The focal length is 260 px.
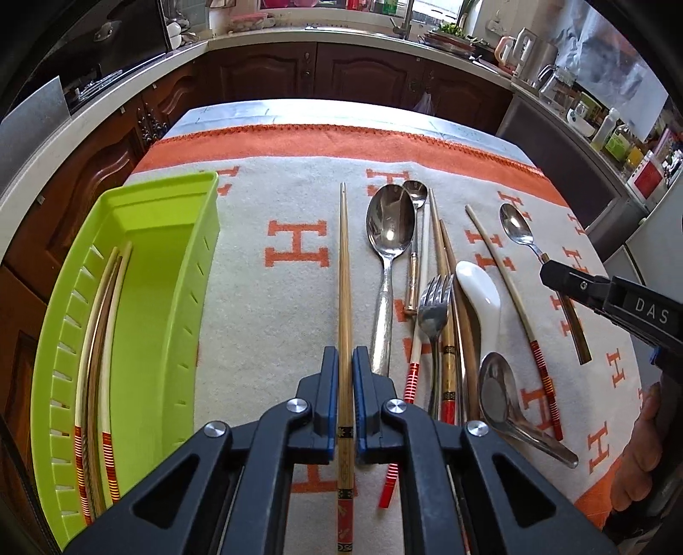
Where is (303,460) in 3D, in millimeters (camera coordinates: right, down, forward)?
(-11, 51, 66)

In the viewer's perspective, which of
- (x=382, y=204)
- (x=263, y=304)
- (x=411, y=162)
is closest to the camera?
(x=263, y=304)

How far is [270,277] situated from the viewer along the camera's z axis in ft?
0.57

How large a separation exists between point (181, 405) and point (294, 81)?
35.84 inches

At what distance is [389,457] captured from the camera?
67mm

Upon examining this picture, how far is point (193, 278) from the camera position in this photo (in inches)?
5.27

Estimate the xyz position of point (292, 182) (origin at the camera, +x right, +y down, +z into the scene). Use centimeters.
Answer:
(-4.4, -9.8, 22.6)

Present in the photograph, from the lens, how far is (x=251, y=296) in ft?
0.54

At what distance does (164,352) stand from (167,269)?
9.8cm

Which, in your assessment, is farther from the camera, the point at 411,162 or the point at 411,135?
the point at 411,135

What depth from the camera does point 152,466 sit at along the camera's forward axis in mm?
98

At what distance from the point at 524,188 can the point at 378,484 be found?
40.8 centimetres

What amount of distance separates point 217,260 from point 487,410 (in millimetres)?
207

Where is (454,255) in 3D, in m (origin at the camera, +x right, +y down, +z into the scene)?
(0.097, -0.029, 0.206)

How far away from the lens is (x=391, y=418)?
77 millimetres

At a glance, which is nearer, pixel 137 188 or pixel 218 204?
pixel 137 188

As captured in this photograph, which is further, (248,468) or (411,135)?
(411,135)

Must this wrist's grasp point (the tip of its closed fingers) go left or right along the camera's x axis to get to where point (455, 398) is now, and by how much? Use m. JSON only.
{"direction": "right", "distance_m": 0.074}

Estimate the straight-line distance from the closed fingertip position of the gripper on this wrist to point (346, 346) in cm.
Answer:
0.8

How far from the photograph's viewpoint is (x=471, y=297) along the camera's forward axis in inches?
6.64

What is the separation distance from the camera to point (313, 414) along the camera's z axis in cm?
7.9

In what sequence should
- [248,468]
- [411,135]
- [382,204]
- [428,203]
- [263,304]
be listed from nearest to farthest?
[248,468], [263,304], [382,204], [428,203], [411,135]

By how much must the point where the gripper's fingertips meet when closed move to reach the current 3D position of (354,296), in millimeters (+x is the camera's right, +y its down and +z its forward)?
(10, -30, 45)

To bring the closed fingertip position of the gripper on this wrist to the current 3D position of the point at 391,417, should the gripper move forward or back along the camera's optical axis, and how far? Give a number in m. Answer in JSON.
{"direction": "back", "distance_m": 0.053}

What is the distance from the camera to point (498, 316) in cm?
16.1

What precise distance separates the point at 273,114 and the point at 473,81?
0.82 meters

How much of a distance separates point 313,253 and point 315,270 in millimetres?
15
